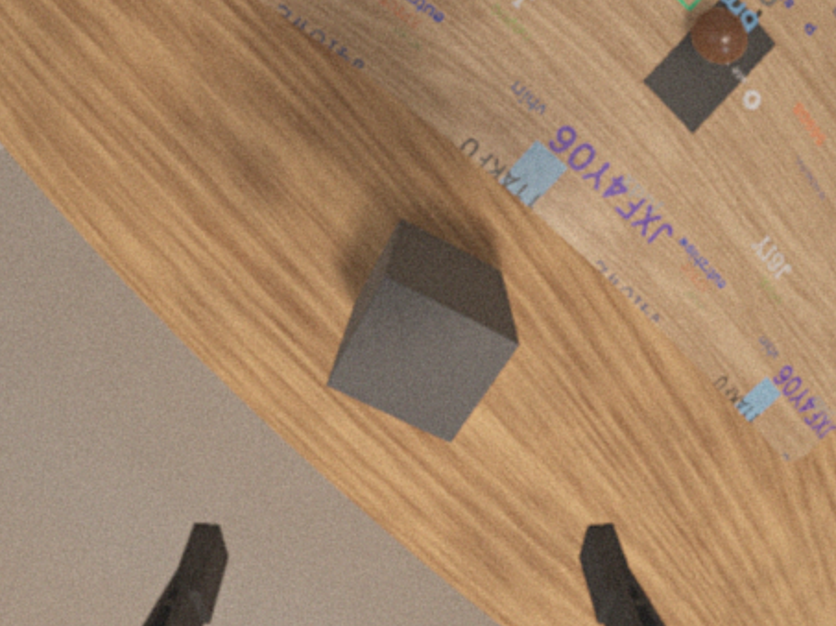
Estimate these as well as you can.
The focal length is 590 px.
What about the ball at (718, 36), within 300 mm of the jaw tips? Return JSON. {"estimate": true}
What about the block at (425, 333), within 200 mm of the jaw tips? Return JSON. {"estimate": true}
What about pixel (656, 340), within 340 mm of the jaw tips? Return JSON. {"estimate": true}
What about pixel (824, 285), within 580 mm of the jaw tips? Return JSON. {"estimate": true}
